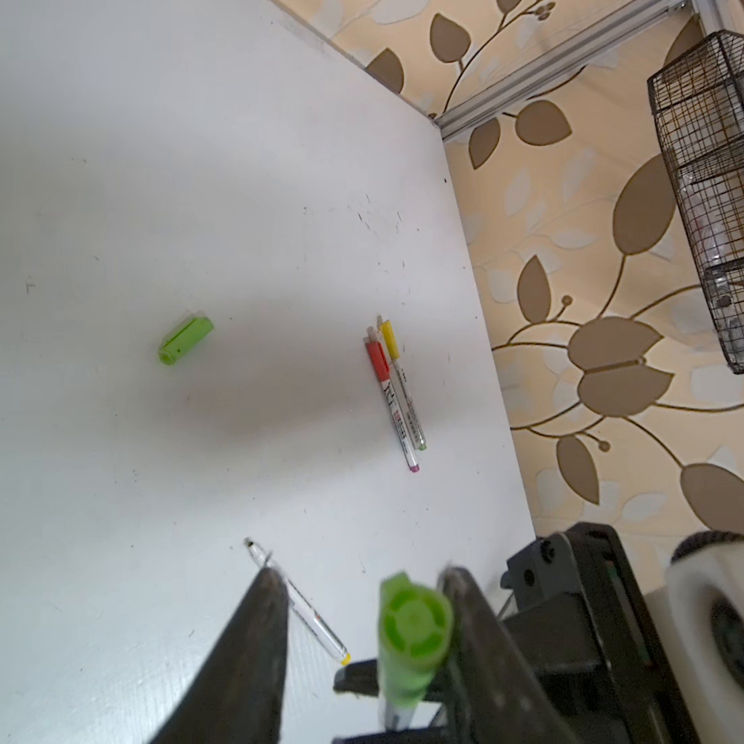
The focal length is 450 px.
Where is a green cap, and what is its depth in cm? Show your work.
Position in the image: (184, 338)
Edges: (160, 359), (207, 318)
Apparent size = sqrt((207 - 160)^2 + (359 - 318)^2) = 62 px
True size: about 4.0 cm
Depth = focal length * true size / apparent size = 450 * 4.0 / 62 = 29.0 cm
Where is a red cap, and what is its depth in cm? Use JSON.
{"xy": [374, 346], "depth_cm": 47.1}
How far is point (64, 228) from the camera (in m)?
0.262
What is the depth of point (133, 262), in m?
0.291
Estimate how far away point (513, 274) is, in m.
0.796
